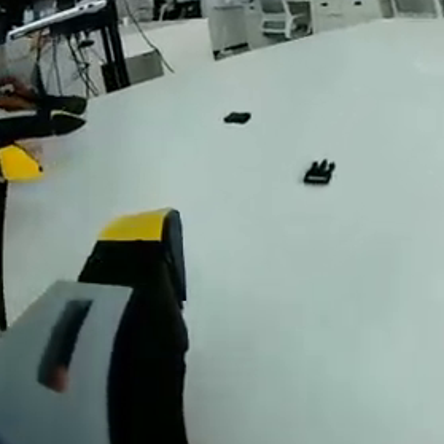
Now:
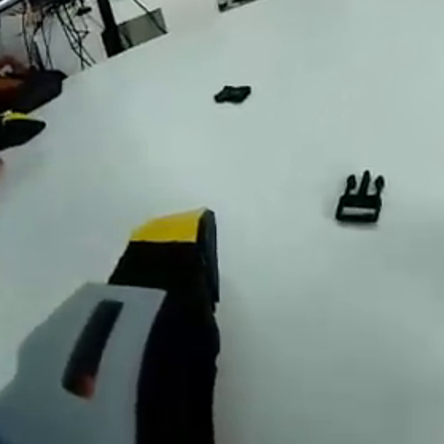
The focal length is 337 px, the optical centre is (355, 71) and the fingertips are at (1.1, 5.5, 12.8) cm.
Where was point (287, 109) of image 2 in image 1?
[284, 136]
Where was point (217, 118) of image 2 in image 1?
[221, 138]
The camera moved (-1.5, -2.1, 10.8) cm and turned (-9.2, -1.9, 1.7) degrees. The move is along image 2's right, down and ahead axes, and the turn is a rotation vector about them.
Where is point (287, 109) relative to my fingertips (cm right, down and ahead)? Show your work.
In image 1: (284, 136)
Lens distortion: too large to triangulate
Depth ~ 28.9 cm
Right of the camera = (x - centre x) * depth / focal length = (287 - 355) * 28.9 / 337 = -5.8 cm
Down from the camera = (y - centre y) * depth / focal length = (109 - 71) * 28.9 / 337 = 3.3 cm
Offset = (right, down, depth) - fingertips = (-5.8, 3.3, 28.9) - (1.1, 5.5, 12.8) = (-6.9, -2.2, 16.1) cm
Would closing now pinch that exact spot? no
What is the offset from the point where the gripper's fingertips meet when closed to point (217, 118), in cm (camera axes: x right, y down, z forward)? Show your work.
In image 1: (221, 138)
Lens distortion: noticeable, but triangulation still works here
With the camera's turn undone = (221, 138) rotated by (9.2, 1.9, -1.7) degrees = (237, 86)
Shift in y = 86 - 118 = -32 px
Pixels from centre = 86 - 71 = 15 px
Depth = (focal length * move down - pixels from centre * move ahead) / shift = (337 * (-2.1) - 15 * 10.8) / (-32) = (-707.7 - 162) / (-32) = -869.7 / (-32) = 27.2 cm
Right of the camera ~ -11.9 cm
Down from the camera ~ 4.1 cm
Offset = (right, down, depth) - fingertips = (-11.9, 4.1, 27.2) - (1.1, 5.5, 12.8) = (-13.0, -1.4, 14.4) cm
Would closing now pinch that exact spot? no
